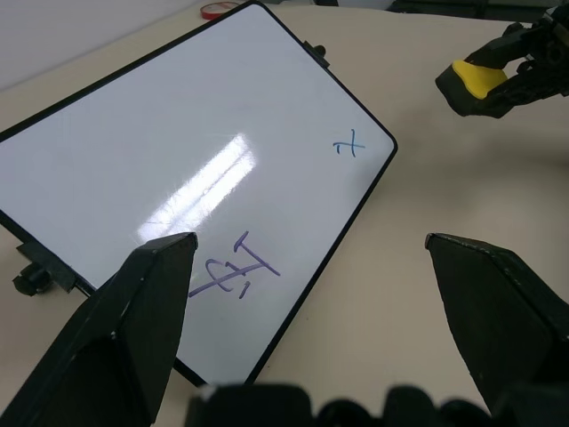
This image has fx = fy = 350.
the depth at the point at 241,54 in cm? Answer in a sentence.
The distance from the camera to the point at 241,54 is 31.0 centimeters.
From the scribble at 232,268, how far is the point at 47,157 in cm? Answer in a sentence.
Between the scribble at 232,268 and the point at 47,157, the distance is 12.9 centimeters.
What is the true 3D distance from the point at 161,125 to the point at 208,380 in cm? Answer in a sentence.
The actual distance between the point at 161,125 and the point at 208,380 is close to 17.0 centimeters.
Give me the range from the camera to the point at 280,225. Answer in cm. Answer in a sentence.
From where the picture was taken, the point at 280,225 is about 26.4 centimeters away.
